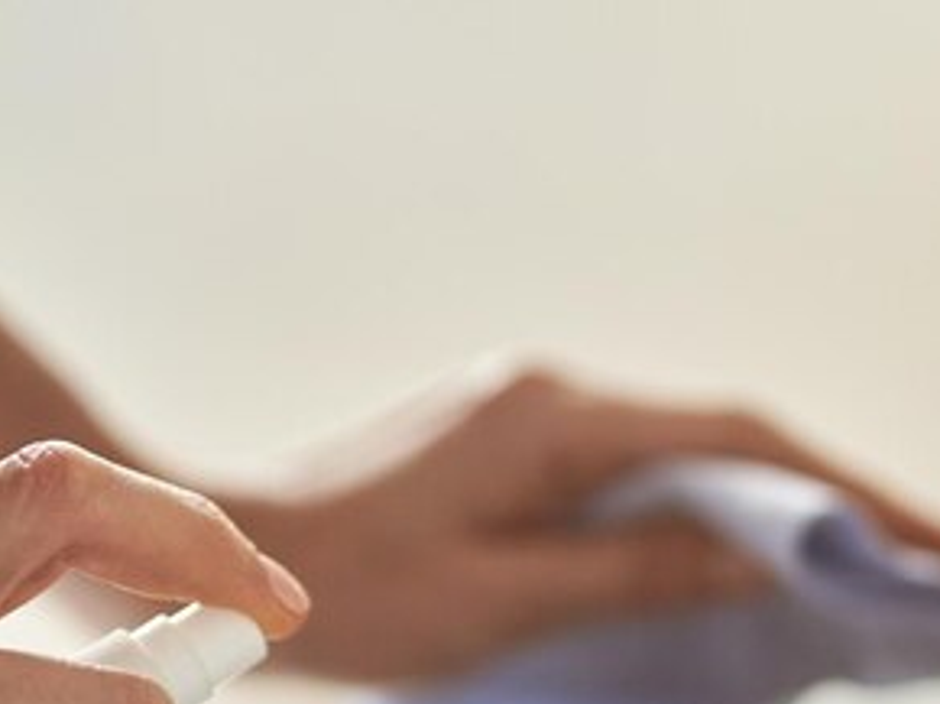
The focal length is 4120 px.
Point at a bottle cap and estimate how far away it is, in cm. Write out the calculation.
Pixel: (183, 653)
Edges: (79, 660), (264, 647)
Apparent span = sqrt((264 - 79)**2 + (660 - 647)**2) = 185 px
Physical span ~ 3.1 cm
Distance from the camera = focal length * physical span / apparent span = 4120 * 3.1 / 185 = 69.0 cm
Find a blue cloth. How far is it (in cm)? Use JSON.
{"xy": [724, 650], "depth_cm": 101.2}
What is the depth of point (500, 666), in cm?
102.4
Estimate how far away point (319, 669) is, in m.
1.023
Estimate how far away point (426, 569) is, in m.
1.022
